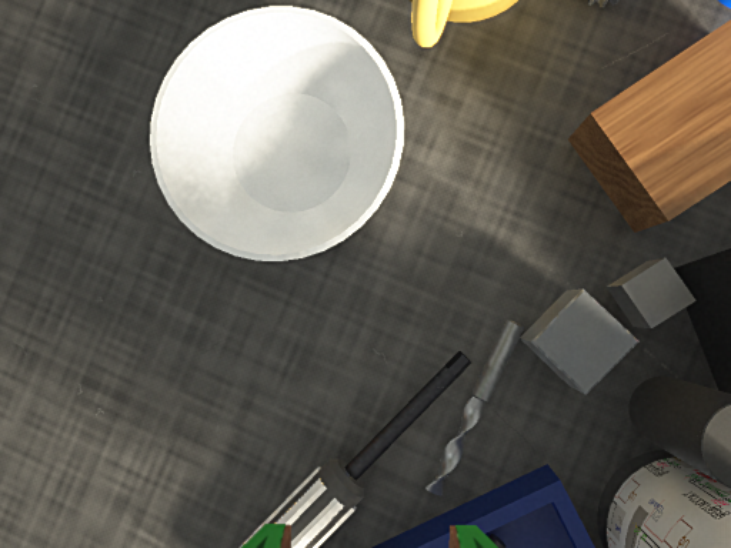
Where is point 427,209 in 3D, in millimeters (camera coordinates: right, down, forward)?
(31, -33, 305)

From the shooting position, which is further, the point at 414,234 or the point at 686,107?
the point at 414,234

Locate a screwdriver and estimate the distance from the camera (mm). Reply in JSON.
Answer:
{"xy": [344, 480], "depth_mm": 279}

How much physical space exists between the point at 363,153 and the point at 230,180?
2.72 inches

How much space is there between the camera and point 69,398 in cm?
31.7

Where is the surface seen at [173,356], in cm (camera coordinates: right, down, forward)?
(-9.9, 4.2, 31.3)

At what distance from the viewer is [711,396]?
0.758 ft

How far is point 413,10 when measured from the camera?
0.236m

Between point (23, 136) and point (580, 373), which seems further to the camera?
point (23, 136)

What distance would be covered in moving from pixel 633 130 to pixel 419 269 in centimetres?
11.5

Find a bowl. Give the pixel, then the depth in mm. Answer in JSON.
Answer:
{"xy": [276, 133], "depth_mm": 310}

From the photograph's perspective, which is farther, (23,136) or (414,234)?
(23,136)

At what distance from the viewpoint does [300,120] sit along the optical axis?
30.9 cm

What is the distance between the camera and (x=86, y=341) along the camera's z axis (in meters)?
0.318

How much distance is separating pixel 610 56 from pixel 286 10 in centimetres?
16.0

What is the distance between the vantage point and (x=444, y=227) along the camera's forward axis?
0.304 metres

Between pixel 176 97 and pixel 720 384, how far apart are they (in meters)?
0.288

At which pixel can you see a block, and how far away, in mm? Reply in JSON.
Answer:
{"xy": [651, 293], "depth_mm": 271}

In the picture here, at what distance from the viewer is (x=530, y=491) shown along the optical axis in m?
0.270

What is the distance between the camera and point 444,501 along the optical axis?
297 millimetres
